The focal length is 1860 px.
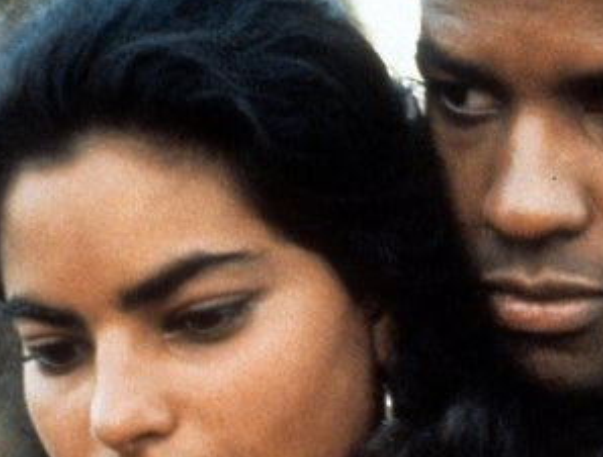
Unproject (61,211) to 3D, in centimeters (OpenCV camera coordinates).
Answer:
(-27, -2, 212)

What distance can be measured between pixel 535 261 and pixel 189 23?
504 millimetres

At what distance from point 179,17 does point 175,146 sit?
0.20m

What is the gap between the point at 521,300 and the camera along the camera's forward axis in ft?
7.31

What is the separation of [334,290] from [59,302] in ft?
1.03

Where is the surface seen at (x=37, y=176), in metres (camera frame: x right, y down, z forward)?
(-0.30, -0.06, 2.19)

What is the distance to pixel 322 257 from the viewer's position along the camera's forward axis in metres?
2.17

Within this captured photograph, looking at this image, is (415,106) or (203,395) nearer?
(203,395)

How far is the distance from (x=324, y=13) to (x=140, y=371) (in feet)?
1.83

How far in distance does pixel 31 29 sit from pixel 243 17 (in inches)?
10.6

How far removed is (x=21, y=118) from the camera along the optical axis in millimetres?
2227

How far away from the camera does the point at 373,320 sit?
2227 millimetres

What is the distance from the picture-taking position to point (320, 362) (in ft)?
6.97

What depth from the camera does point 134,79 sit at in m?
2.16

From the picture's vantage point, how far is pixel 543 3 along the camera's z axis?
7.25 ft

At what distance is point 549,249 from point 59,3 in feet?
2.26

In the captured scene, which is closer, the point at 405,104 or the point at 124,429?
the point at 124,429

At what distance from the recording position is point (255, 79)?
86.8 inches

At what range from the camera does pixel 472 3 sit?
2263 millimetres

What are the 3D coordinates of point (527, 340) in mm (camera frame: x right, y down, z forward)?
(273, 136, 2240)
